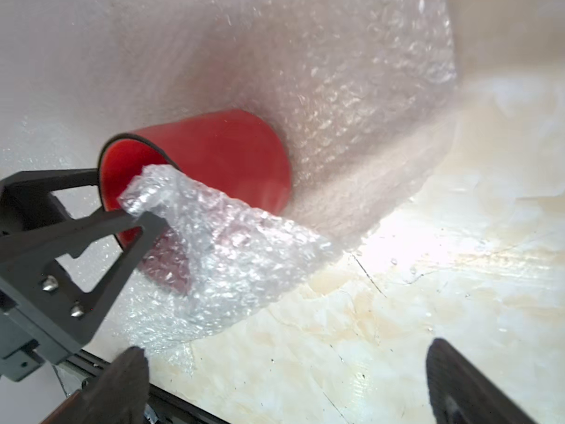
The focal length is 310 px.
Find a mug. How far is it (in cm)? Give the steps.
Pixel: (228, 156)
Opposite edges: (99, 158), (289, 162)
Apparent span = √((289 - 99)² + (162 - 158)²) = 190 px
Real span ≈ 11.3 cm
Distance from the camera = focal length · real span / apparent span = 310 · 11.3 / 190 = 18.4 cm
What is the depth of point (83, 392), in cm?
7.6
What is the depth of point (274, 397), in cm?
31.0
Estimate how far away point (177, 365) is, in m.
0.377
